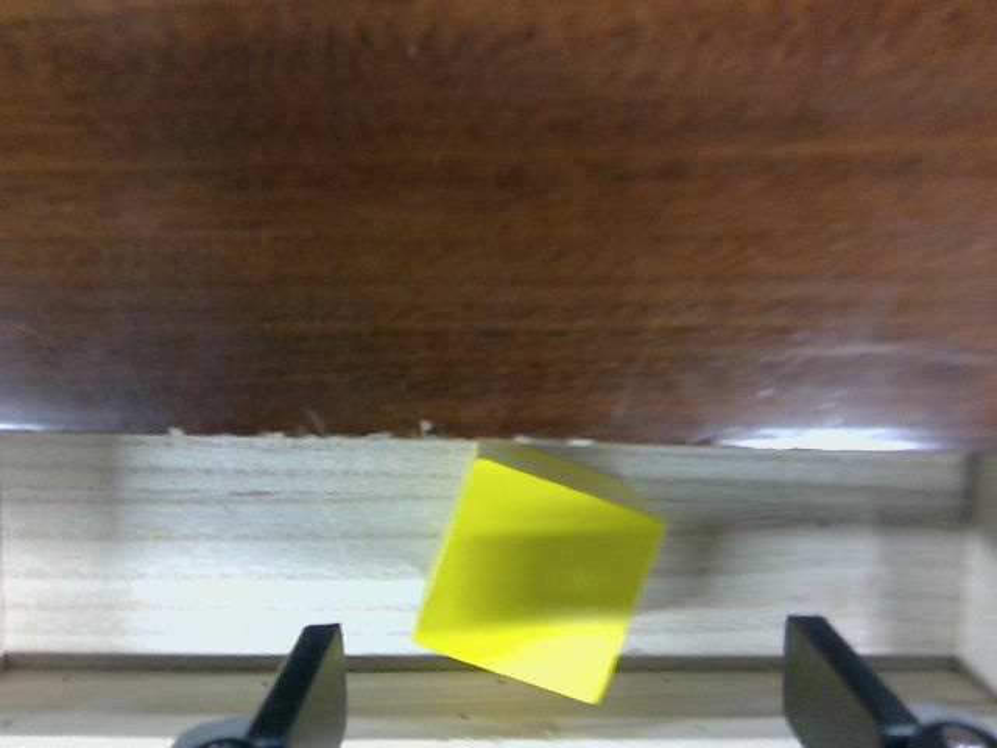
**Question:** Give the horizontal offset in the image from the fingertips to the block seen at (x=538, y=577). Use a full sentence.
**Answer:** The off-center distance of the block seen at (x=538, y=577) from the gripper centerline is 0.3 cm left.

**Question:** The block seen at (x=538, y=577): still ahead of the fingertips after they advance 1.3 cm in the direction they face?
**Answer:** yes

